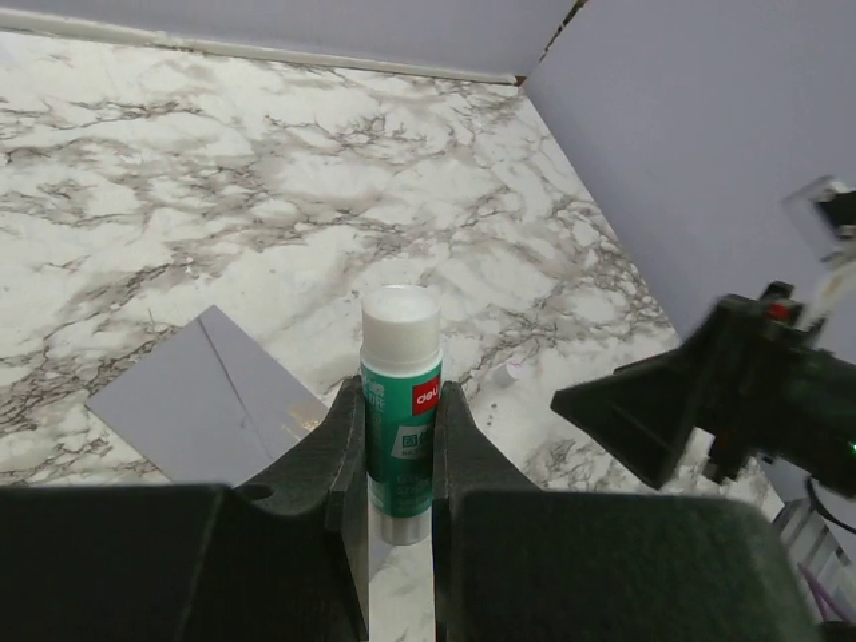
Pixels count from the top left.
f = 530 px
The width of the white cap at pixel x=399, y=313 is 0.7 inches.
The estimated depth of the green glue stick at pixel x=399, y=355 from the camera is 4.6 inches.
